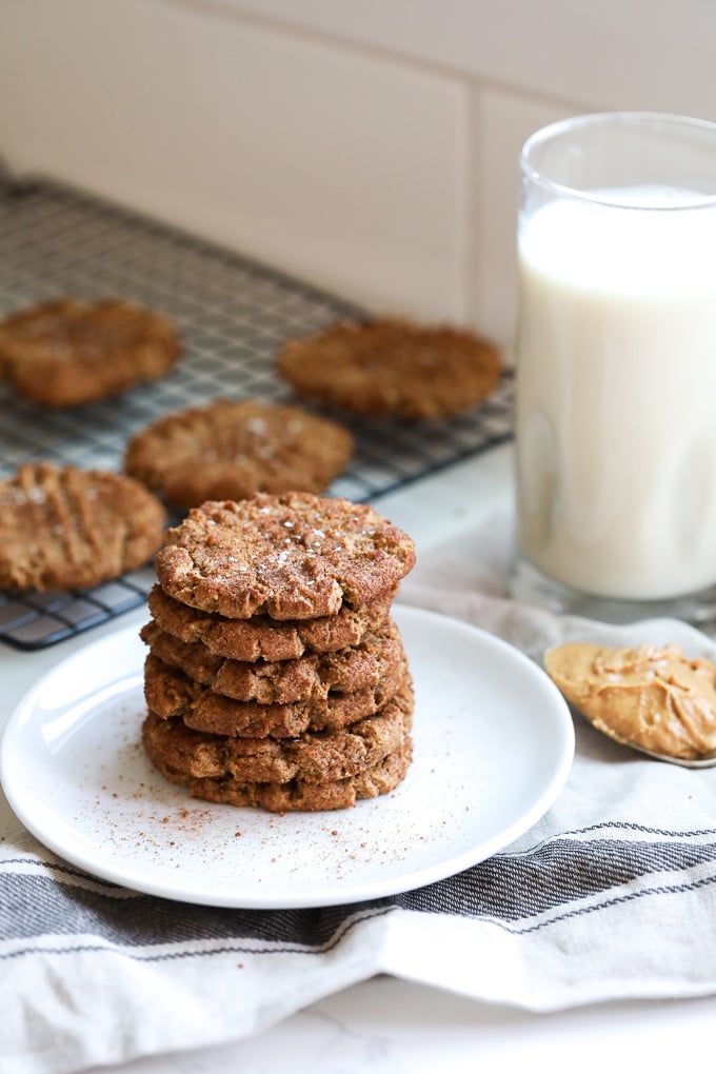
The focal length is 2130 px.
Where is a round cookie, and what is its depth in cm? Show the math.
Pixel: (258, 715)
Endpoints: (146, 700), (408, 688)
Size in the image = √((408 − 146)² + (700 − 688)²) = 262 px
True size ≈ 7.3 cm
Depth = focal length × true size ÷ size in the image = 2130 × 7.3 ÷ 262 = 59.3 cm
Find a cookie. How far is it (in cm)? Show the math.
Pixel: (277, 791)
Endpoints: (153, 762), (393, 789)
Size in the image = √((393 − 153)² + (789 − 762)²) = 242 px
True size ≈ 6.8 cm
Depth = focal length × true size ÷ size in the image = 2130 × 6.8 ÷ 242 = 59.9 cm
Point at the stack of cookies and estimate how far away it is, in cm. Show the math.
Pixel: (279, 653)
Endpoints: (279, 496), (279, 810)
Size in the image = 810 − 496 = 314 px
True size ≈ 8.8 cm
Depth = focal length × true size ÷ size in the image = 2130 × 8.8 ÷ 314 = 59.7 cm
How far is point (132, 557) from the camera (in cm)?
73.4
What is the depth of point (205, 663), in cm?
59.4
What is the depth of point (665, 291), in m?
0.652
